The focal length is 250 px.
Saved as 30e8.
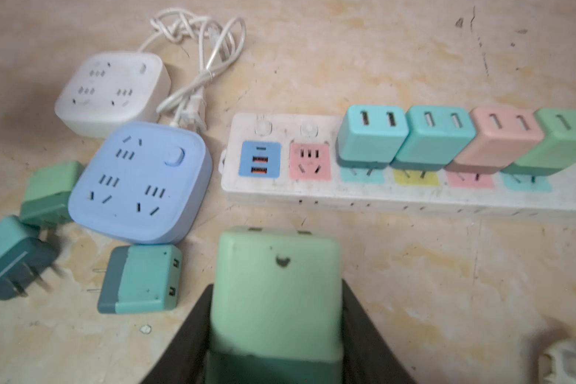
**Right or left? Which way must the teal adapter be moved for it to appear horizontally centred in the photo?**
right

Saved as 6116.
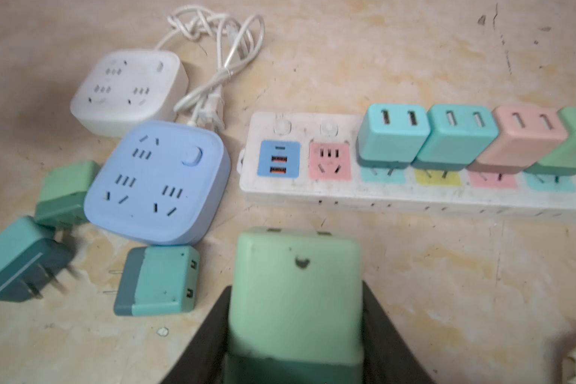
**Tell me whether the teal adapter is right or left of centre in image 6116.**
left

